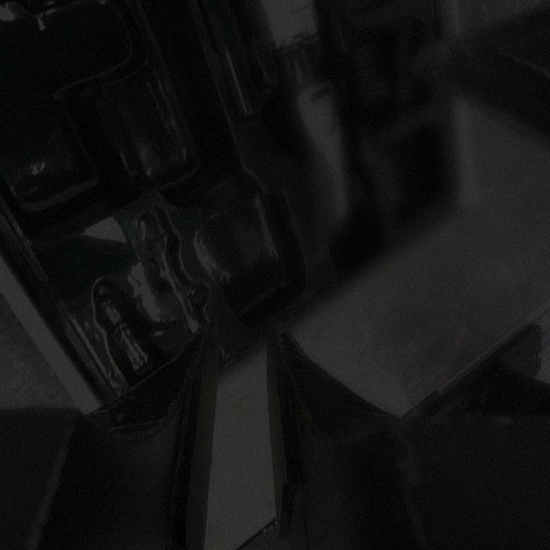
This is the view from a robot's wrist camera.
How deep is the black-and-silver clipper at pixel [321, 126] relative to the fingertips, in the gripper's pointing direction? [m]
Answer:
0.127 meters
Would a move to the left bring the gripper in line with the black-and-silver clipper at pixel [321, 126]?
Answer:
no
